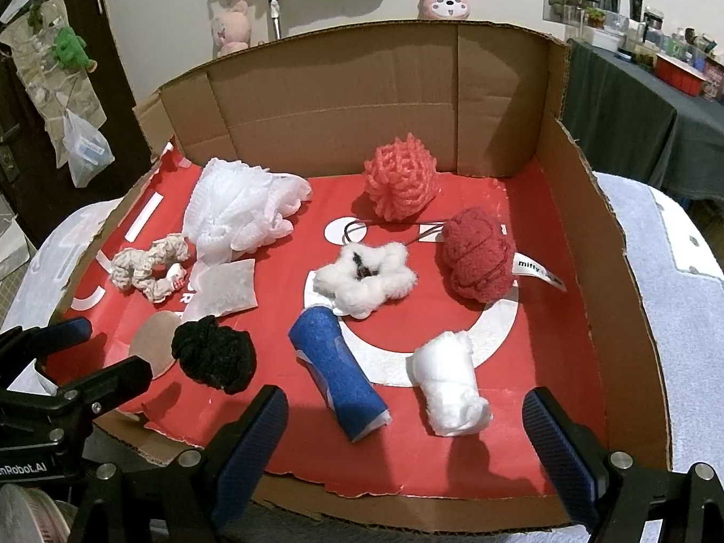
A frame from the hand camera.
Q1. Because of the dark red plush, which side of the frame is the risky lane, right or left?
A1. Right.

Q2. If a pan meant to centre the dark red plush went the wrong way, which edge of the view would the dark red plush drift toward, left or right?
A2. Right.

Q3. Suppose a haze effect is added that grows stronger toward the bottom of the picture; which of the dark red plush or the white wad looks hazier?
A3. The white wad.

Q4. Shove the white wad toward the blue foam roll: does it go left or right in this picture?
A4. Left.

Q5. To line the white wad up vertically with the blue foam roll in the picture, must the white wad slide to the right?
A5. No.

